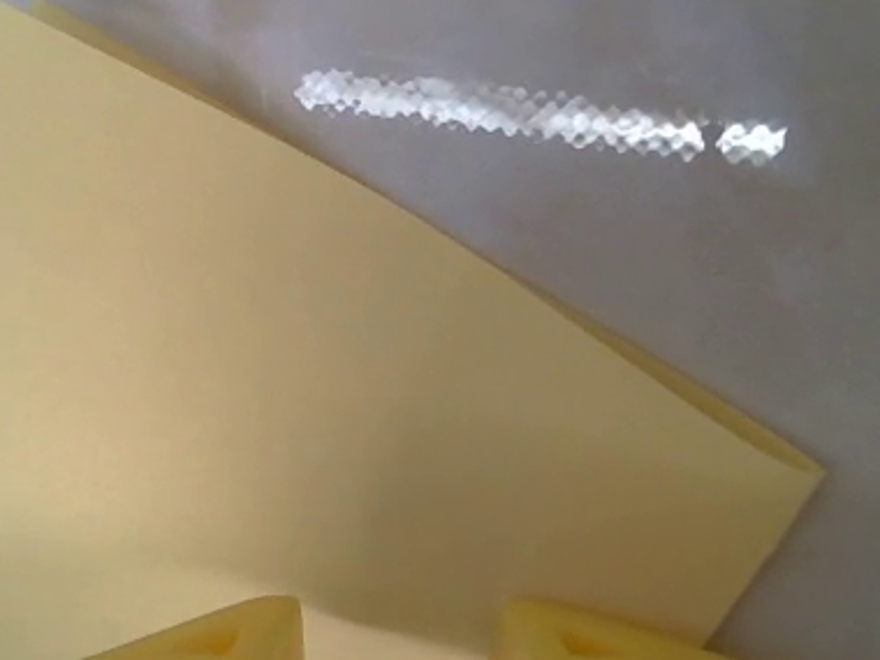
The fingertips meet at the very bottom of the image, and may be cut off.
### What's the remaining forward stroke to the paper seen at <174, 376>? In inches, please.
0.9

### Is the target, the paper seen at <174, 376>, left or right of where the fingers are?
left

